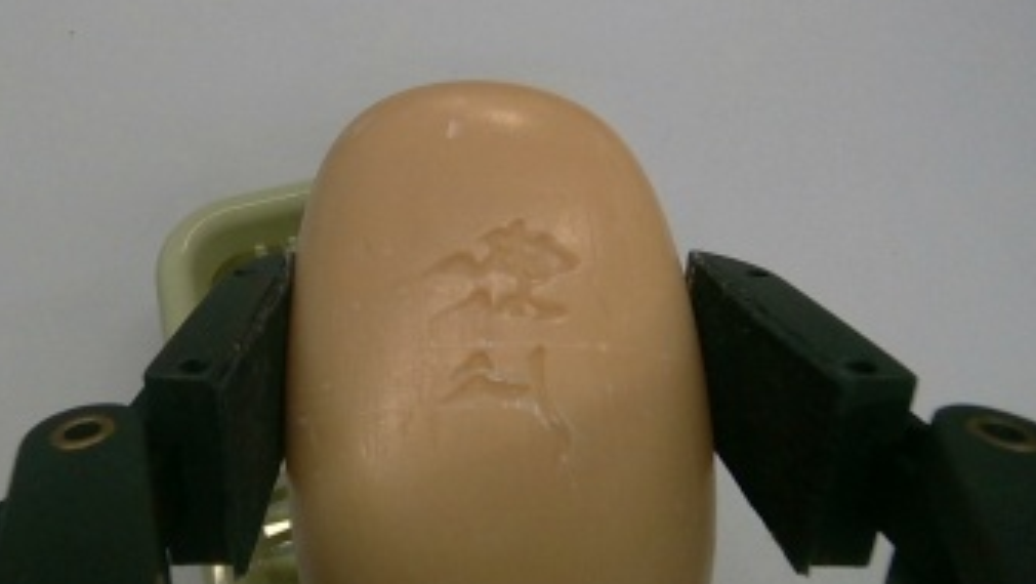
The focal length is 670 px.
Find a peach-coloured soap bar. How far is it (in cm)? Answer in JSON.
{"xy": [499, 428], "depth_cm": 7.3}
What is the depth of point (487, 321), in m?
0.079
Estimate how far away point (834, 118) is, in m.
0.239
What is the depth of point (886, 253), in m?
0.211
